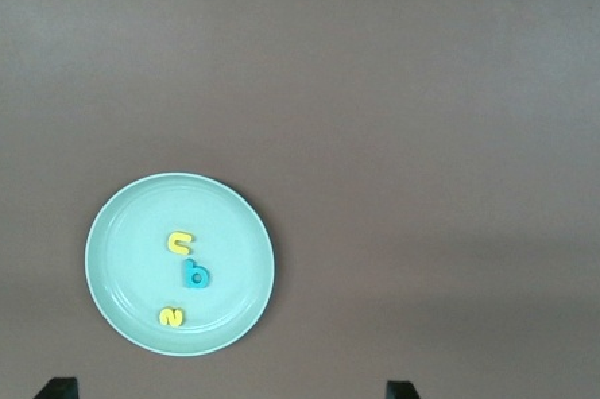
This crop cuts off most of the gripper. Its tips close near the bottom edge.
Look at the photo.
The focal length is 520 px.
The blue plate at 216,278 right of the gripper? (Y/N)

N

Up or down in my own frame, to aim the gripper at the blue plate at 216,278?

down

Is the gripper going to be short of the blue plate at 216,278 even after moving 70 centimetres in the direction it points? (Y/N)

N

